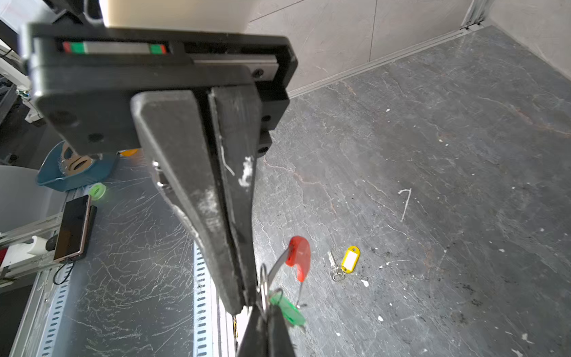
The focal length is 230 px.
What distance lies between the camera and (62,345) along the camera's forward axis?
44.5cm

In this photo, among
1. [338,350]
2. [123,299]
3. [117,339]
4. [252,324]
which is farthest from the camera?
[123,299]

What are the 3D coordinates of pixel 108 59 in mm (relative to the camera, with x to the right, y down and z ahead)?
(-57, -36, 70)

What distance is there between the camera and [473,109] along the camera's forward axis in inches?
20.79

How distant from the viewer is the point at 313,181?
1.705 ft

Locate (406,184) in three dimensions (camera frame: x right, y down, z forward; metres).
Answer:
(0.238, 0.012, 0.476)

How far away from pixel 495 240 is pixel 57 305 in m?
0.908

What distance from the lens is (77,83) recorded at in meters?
0.064

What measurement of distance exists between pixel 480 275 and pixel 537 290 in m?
0.064

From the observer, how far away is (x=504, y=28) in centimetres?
62.9

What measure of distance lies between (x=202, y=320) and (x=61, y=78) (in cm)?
46.5

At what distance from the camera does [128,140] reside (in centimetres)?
9.8

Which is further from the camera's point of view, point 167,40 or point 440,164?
point 440,164

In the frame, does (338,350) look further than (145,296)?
No

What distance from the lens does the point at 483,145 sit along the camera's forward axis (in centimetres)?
48.4

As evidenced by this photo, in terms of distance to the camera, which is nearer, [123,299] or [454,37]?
[123,299]

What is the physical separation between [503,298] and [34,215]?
51.56 inches

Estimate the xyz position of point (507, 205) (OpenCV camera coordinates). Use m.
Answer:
(0.378, 0.044, 0.423)

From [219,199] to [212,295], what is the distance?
43.2cm

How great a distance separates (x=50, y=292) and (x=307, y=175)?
2.246 ft

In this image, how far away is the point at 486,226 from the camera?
0.412m

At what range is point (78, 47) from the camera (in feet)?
0.227

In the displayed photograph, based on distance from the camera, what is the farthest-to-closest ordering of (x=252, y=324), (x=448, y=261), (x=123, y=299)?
(x=123, y=299) > (x=448, y=261) > (x=252, y=324)
